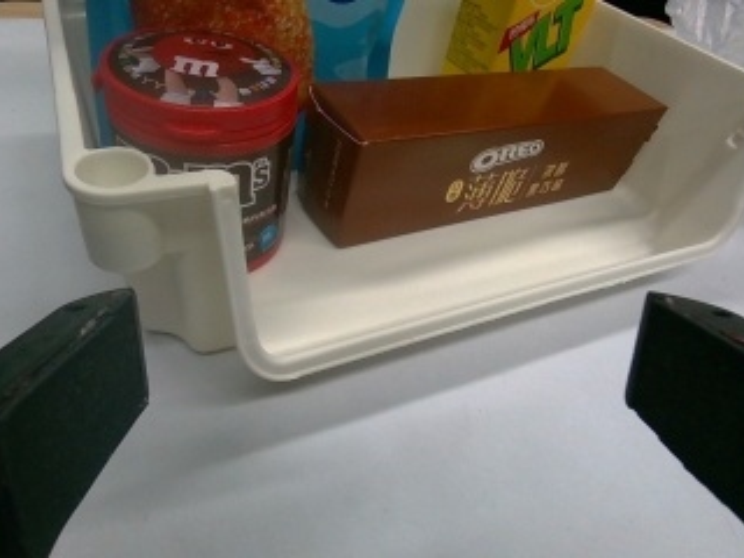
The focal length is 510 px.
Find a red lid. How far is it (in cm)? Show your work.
Pixel: (196, 110)
Endpoints: (103, 89), (296, 89)
Apparent size = 296 - 103 = 193 px
Real size ~ 6.0 cm
Distance = focal length * real size / apparent size = 510 * 6.0 / 193 = 15.9 cm
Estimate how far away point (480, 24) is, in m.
0.28
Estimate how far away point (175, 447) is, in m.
0.15
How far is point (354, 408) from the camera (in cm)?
16.7
